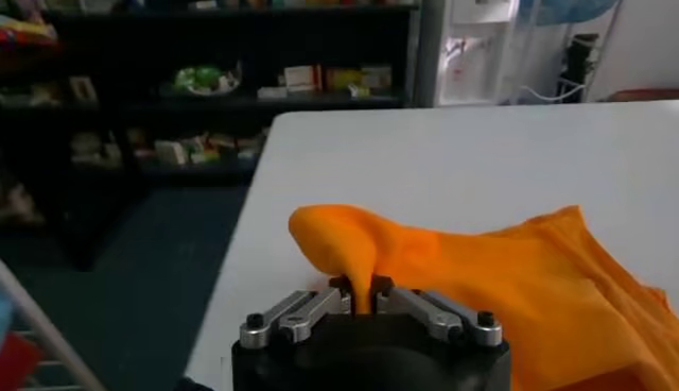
(1) Depth comparison between the surface at <288, 37> and the surface at <633, 130>: which is farther?
Solution: the surface at <288, 37>
(2) The surface at <207, 80> is how far from the surface at <224, 346>? Round it.
Solution: about 62 inches
(3) Could you estimate how far the surface at <207, 80> is from the camera? Round it.
Solution: about 62 inches
(4) I'd like to know which is nearer the camera: the surface at <422, 125> or the surface at <224, 346>.
Solution: the surface at <224, 346>
(5) For this image, determine the depth of the surface at <595, 370>. Round it.
Solution: about 9 inches
